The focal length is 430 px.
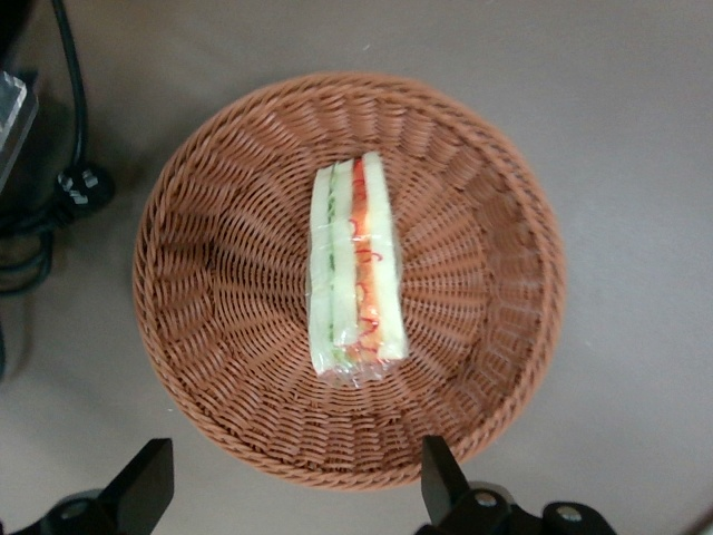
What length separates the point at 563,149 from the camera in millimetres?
318

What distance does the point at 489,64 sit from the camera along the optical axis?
1.014 ft

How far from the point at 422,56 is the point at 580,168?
14.3 centimetres

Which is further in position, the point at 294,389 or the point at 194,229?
the point at 294,389

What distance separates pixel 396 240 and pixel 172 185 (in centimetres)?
14.7

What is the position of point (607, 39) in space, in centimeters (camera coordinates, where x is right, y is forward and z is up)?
(17.6, 30.4, 16.5)

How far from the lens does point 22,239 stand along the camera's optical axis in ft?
1.100

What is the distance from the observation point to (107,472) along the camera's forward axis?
14.86 inches

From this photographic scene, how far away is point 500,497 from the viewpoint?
103 mm

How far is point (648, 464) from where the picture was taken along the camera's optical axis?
0.360 meters

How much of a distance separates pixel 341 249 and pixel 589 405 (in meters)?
0.256

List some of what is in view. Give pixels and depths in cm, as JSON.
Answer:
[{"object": "basket", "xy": [223, 279], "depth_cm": 33.1}, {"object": "sandwich", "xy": [357, 268], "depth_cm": 24.0}]

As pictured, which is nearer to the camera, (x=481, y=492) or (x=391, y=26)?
(x=481, y=492)

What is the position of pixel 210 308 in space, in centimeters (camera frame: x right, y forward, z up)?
(-11.6, 33.4, -2.7)

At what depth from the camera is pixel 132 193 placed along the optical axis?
1.094 feet

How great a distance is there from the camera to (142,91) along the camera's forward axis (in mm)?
320

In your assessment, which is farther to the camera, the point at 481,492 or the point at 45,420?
the point at 45,420

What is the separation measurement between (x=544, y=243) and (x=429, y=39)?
166mm
